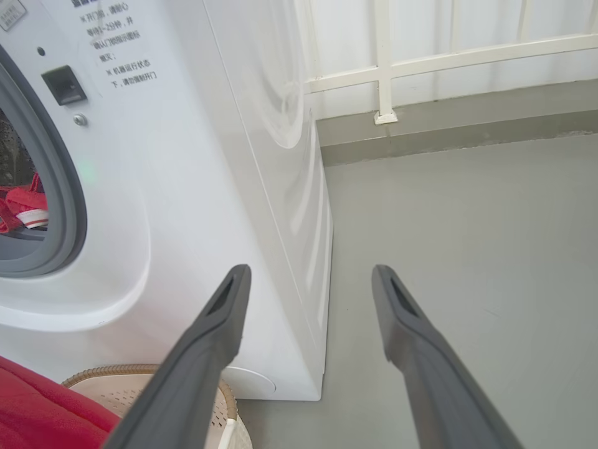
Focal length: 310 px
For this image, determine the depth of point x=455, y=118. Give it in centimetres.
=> 104.7 cm.
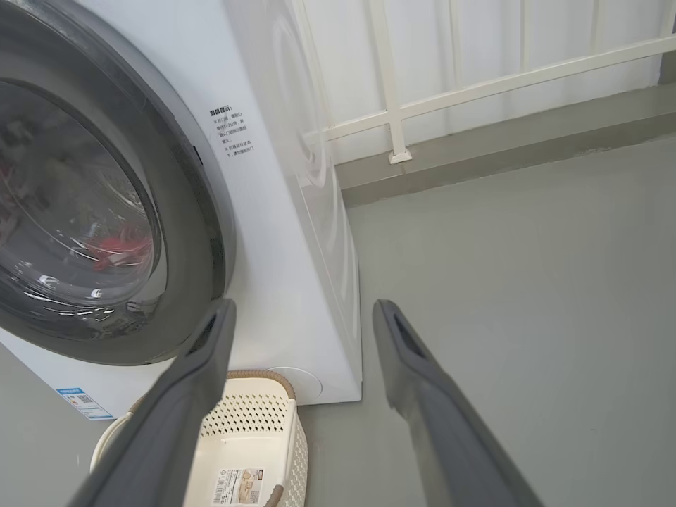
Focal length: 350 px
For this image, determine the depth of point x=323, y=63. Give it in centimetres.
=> 128.2 cm.
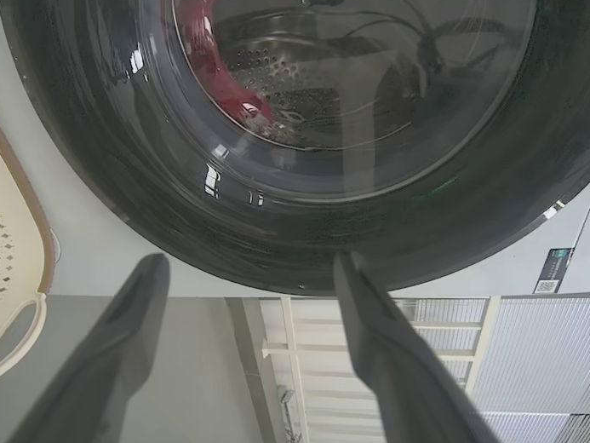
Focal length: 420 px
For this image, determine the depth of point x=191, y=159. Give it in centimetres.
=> 40.4 cm.
